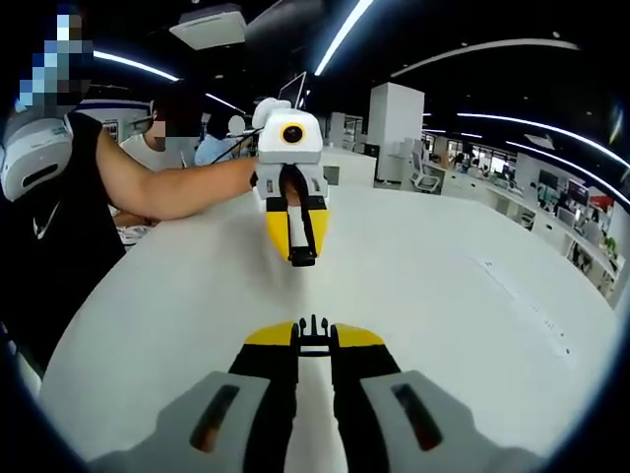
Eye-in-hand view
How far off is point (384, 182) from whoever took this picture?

Roughly 14.5 feet.

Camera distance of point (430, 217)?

I'd say 1.5 feet.

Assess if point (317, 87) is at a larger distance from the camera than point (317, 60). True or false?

True

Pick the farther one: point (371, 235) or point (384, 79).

I think point (384, 79).

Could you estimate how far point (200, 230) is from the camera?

It's roughly 1.1 feet from the lens.

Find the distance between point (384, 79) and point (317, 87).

The distance is about 6.2 feet.

